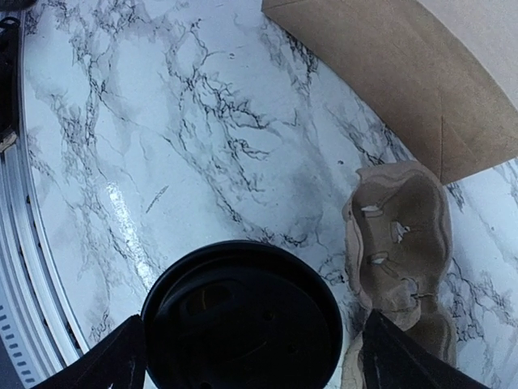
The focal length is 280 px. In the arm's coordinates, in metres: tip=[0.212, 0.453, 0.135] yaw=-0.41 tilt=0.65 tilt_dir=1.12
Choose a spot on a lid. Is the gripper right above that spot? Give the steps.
Lid: pixel (244, 325)
Going straight down, the gripper lands at: (254, 329)
Offset right in the picture ≈ -0.004 m
Offset up in the picture ≈ 0.002 m
Picture right, in the arm's axes = (cos(yaw), sin(yaw)) = (cos(-0.41), sin(-0.41)) = (0.917, -0.399)
Picture up, in the arm's axes = (-sin(yaw), cos(yaw)) = (0.399, 0.917)
Move = offset right × picture right + offset up × picture up = -0.004 × (0.917, -0.399) + 0.002 × (0.399, 0.917) = (-0.003, 0.003) m
New position = tip + move = (0.212, 0.453) + (-0.003, 0.003) = (0.209, 0.456) m
Length of the move = √((-0.003)² + 0.003²) = 0.004 m
Lined up (within 0.02 m)? 0.004 < 0.02, so yes
